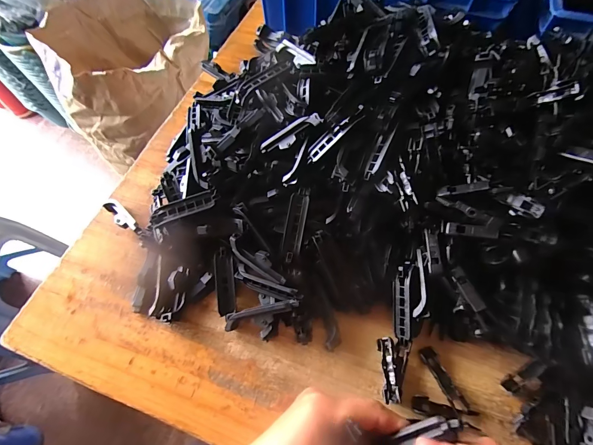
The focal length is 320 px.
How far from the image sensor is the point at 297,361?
298 mm

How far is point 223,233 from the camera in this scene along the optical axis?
0.323 metres

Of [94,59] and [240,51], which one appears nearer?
[240,51]

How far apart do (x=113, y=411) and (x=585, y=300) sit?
115.7cm

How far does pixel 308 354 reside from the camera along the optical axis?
11.88 inches

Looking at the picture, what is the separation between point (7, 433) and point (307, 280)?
1.112m

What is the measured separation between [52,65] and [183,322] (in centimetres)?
67.1

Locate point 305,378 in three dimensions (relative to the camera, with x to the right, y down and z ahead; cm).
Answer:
(0.9, 14.3, 29.1)

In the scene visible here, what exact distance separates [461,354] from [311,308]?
147 millimetres

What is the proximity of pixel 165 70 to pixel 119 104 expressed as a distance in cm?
12.2

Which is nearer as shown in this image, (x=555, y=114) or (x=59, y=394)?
(x=555, y=114)

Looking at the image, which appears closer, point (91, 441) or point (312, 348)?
point (312, 348)

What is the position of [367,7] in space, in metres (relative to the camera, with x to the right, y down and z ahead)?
(0.076, -0.228, 0.338)

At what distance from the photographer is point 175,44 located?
0.701 meters

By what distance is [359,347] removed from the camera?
0.305 m

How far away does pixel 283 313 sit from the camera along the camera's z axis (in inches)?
11.33

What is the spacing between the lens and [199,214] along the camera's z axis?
1.052 feet

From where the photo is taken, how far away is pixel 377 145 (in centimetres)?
29.7

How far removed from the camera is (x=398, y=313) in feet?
0.988

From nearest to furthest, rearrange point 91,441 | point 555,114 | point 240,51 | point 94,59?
1. point 555,114
2. point 240,51
3. point 94,59
4. point 91,441

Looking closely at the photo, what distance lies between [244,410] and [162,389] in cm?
7.8

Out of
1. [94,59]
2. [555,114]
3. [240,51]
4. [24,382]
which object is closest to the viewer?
[555,114]

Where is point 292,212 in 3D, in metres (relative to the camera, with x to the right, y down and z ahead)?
(-0.004, -0.010, 0.307)
